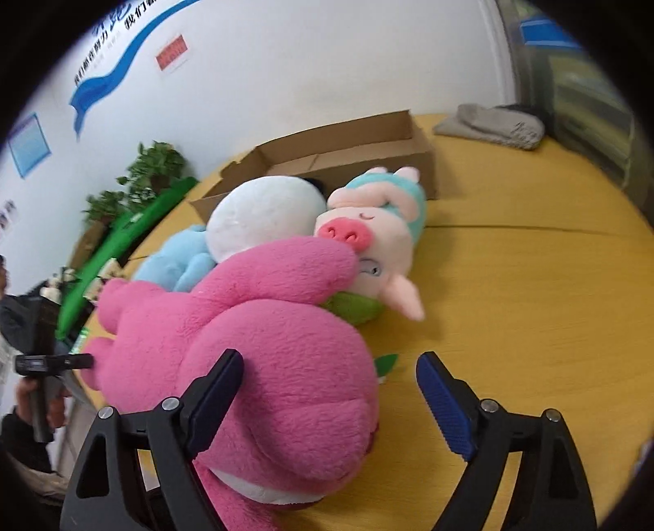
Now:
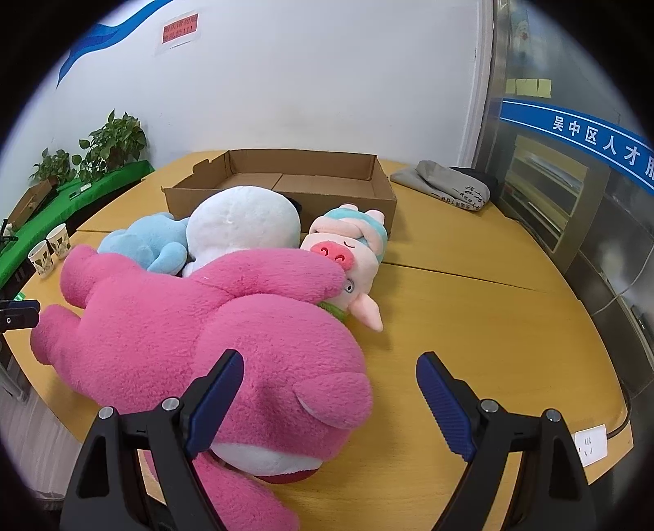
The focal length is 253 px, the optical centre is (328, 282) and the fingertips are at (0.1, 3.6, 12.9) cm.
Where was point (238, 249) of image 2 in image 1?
[242, 250]
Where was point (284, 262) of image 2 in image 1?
[277, 257]
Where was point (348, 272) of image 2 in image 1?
[366, 251]
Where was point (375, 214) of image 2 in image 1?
[407, 172]
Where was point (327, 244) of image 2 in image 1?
[336, 221]
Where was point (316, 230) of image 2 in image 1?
[331, 206]
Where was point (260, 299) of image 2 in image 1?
[245, 308]
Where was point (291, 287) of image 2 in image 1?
[284, 287]
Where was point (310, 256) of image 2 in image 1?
[311, 242]
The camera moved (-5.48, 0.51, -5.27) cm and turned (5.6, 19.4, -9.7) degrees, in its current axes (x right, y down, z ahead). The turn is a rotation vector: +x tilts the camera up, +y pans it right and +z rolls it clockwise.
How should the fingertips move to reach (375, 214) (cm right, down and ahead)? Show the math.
Match in image 1: (407, 172)
Lens distortion: too large to triangulate
Depth by eye ≈ 35.0 cm
Right of the camera ≈ 6.9 cm
Down from the camera ≈ -9.8 cm
Offset = (right, down, depth) − fingertips = (6.9, -9.8, 35.0) − (0.1, 3.6, 12.9) = (6.8, -13.4, 22.1) cm
Between the fingers? no
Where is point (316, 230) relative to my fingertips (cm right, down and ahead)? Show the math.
Match in image 1: (331, 206)
Lens distortion: small
Without the rotation = (331, 206) rotated by (-5.6, -19.4, 9.7) degrees = (255, 224)
Parallax in x = 255 − 316 = -61 px
Pixels from centre = 255 − 328 = -73 px
Depth = (focal length × move right − pixels from centre × move ahead) ÷ parallax = (253 × (-5.48) − (-73) × (-5.27)) ÷ (-61) = (-1386.44 − 384.71) ÷ (-61) = -1771.15 ÷ (-61) = 29.0 cm
Right of the camera ≈ -1.4 cm
Down from the camera ≈ -6.2 cm
Offset = (right, down, depth) − fingertips = (-1.4, -6.2, 29.0) − (0.1, 3.6, 12.9) = (-1.5, -9.8, 16.1) cm
Between the fingers? no
